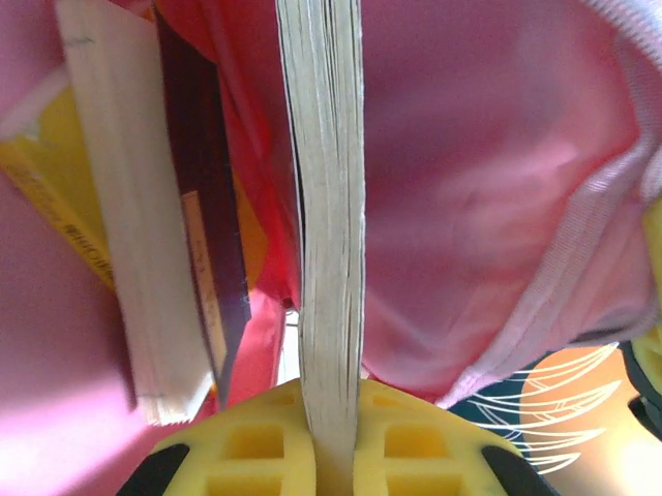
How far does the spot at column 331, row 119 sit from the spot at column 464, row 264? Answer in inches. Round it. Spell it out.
four inches
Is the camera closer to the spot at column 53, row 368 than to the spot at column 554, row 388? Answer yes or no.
yes
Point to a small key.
no small key in view
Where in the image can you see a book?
column 323, row 186
